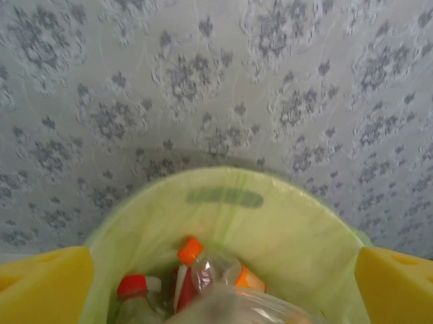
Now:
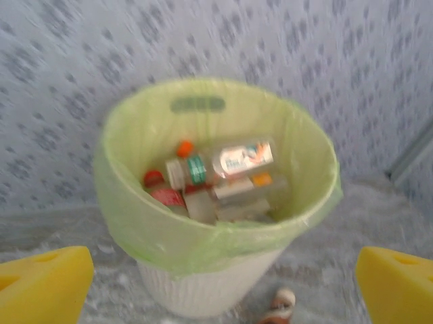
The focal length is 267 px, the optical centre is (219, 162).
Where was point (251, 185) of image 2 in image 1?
out of view
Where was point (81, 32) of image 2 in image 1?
[77, 65]
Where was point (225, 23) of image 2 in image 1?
[295, 97]
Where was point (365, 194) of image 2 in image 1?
hidden
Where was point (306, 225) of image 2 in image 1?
out of view
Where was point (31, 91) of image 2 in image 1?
out of view
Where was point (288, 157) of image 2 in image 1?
[335, 306]
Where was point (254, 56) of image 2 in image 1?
[316, 141]
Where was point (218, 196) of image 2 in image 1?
out of view
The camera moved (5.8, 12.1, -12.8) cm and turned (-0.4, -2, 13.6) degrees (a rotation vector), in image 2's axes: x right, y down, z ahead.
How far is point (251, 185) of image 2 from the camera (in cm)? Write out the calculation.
Match in image 1: out of view, so can't triangulate
Depth by eye ≈ 38.2 cm
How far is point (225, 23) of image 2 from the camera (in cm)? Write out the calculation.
Match in image 1: (295, 97)
Lens distortion: small
Corrected for the turn = (295, 97) rotated by (0.4, 2, -13.6) degrees = (287, 77)
Disparity in x = 287 - 225 = 62 px
Pixels from centre = 287 - 219 = 68 px
Depth = (focal length × move right - pixels from centre × move ahead) / disparity = (267 × 5.8 - 68 × (-12.8)) / 62 = (1548.6 - (-870.4)) / 62 = 2419 / 62 = 39.0 cm
